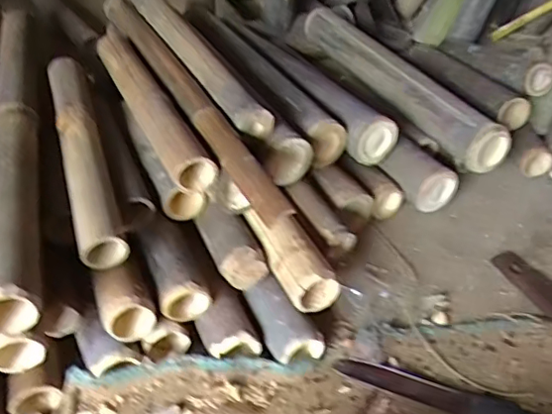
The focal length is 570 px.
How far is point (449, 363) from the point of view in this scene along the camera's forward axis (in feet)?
2.20

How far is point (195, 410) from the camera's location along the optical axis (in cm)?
62.1

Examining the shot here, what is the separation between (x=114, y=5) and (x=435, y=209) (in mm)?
667

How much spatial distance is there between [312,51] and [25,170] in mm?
700

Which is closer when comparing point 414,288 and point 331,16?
point 414,288

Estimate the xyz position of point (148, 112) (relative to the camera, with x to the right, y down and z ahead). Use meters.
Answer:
(-0.166, -0.123, 0.738)

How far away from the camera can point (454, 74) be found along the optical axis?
107.9 cm

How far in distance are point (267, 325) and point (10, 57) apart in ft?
1.80

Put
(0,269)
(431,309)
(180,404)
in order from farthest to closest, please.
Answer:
(431,309) → (180,404) → (0,269)

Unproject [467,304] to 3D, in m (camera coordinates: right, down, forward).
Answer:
(0.250, 0.127, 0.741)

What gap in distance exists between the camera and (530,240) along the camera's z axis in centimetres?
83.2

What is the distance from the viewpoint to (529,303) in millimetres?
729

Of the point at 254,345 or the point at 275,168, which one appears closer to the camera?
the point at 254,345

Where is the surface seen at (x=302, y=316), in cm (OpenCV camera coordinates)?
(3.1, 12.8, 66.5)

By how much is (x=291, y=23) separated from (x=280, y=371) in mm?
814

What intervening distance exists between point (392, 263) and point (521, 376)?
0.22 meters

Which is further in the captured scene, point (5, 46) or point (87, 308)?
point (5, 46)

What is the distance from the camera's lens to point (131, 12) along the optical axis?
981 mm

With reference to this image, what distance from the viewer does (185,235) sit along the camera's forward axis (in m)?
0.72

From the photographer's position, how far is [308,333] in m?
0.65

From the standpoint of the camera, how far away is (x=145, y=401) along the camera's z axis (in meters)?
0.61

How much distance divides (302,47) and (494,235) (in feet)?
1.93

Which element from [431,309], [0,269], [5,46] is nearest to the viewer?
[0,269]
